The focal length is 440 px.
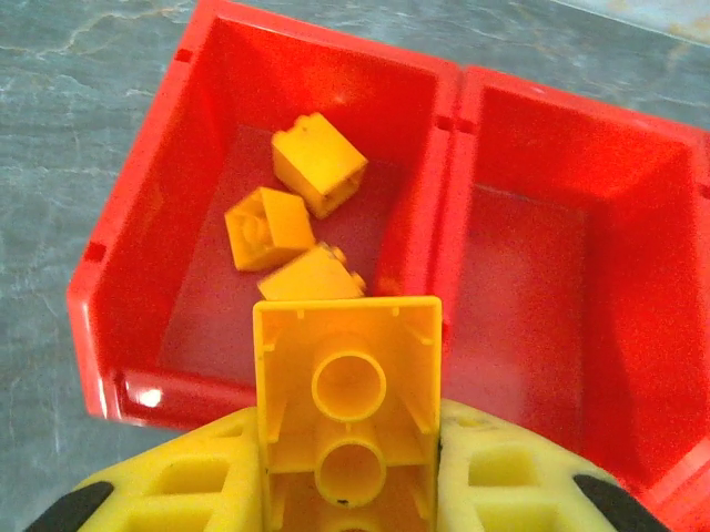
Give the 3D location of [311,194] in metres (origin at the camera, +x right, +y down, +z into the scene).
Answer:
(-0.020, -0.037, 0.225)

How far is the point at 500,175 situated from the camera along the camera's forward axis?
25.1cm

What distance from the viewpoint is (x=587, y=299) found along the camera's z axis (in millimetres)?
246

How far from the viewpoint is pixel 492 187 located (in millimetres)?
263

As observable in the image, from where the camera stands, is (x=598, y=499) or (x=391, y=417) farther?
(x=391, y=417)

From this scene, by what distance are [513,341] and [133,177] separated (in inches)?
7.87

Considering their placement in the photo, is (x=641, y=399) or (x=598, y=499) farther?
(x=641, y=399)

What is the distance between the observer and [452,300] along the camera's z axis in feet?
0.520

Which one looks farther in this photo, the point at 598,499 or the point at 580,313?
the point at 580,313

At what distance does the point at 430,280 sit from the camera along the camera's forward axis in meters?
0.161

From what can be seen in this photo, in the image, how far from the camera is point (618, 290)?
22.2 cm

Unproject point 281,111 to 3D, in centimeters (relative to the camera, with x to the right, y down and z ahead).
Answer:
(-3.7, -8.4, 23.6)

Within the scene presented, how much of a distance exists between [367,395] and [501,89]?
0.168m

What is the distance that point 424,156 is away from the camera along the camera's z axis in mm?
182

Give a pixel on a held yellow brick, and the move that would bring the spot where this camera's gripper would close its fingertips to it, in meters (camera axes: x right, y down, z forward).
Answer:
(347, 365), offset (-0.001, -0.018, -0.018)

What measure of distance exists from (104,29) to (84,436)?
9.47 inches

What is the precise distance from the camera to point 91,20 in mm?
272

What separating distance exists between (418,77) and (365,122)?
0.043m
